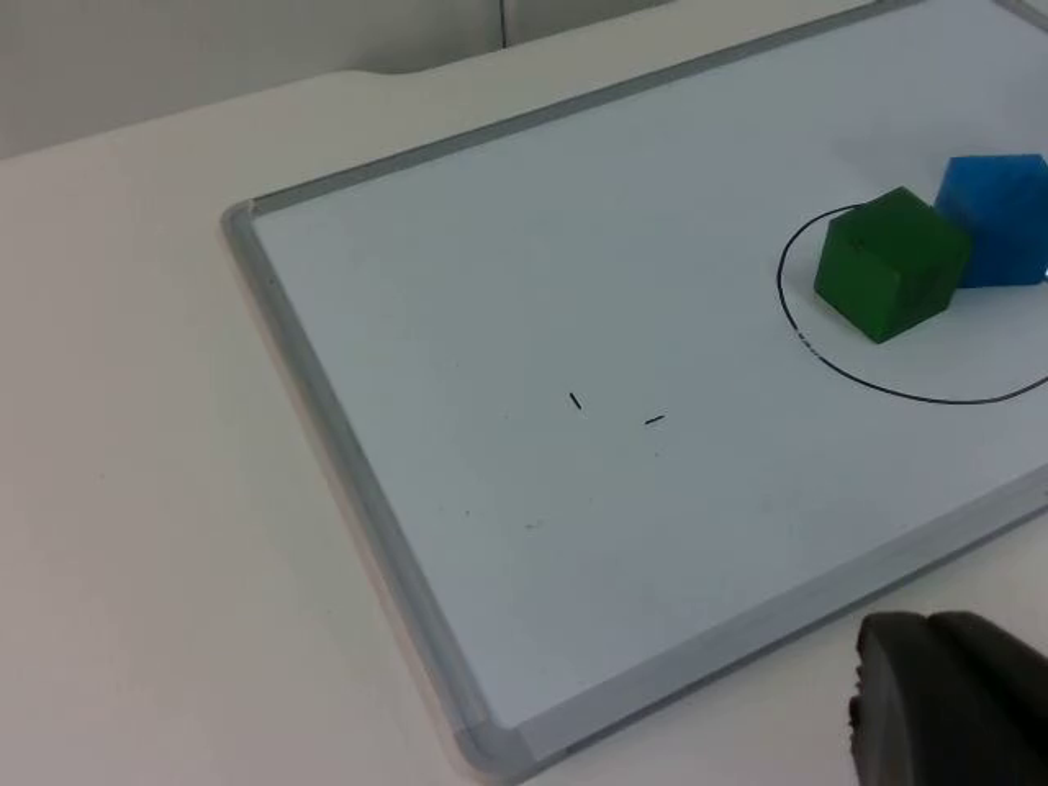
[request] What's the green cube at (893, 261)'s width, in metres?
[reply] 0.076 metres
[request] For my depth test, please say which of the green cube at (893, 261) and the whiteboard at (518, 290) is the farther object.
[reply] the whiteboard
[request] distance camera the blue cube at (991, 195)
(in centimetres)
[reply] 51.0 centimetres
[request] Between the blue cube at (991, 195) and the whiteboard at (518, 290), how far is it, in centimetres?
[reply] 24.7 centimetres
